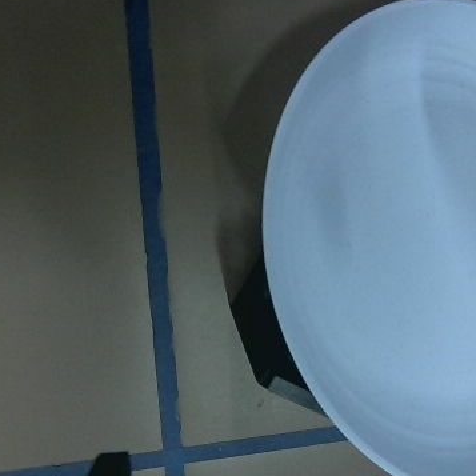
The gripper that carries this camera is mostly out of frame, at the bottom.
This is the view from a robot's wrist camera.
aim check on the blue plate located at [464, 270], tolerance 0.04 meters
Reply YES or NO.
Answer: NO.
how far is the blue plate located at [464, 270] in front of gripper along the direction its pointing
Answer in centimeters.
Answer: 14.2 centimeters.
